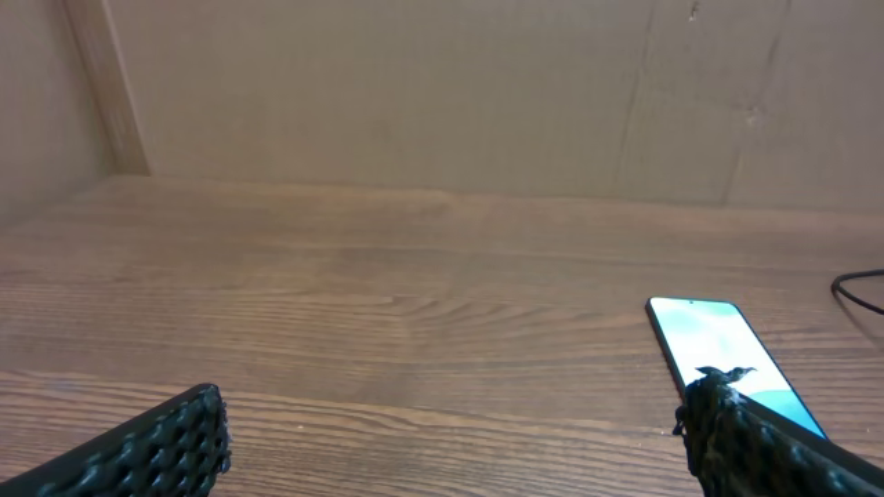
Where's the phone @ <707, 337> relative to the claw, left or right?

right

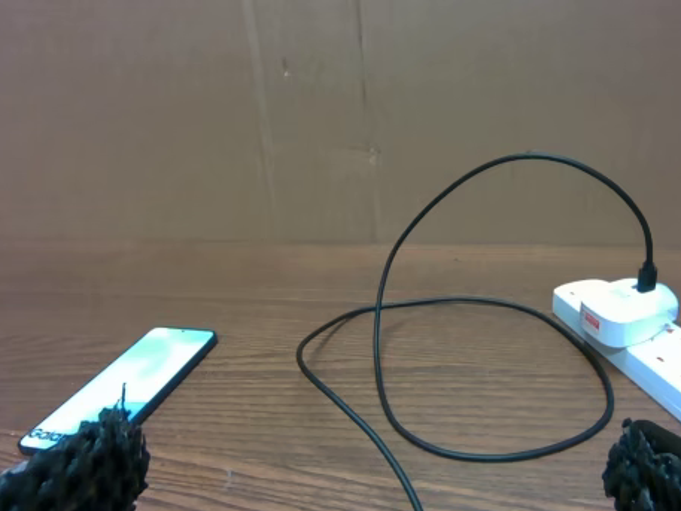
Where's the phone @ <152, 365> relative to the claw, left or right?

left

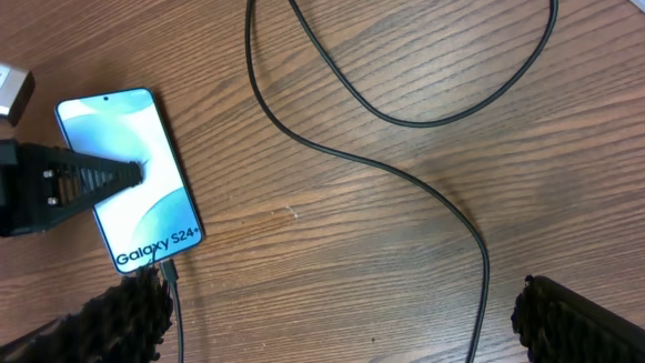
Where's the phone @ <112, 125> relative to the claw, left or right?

left

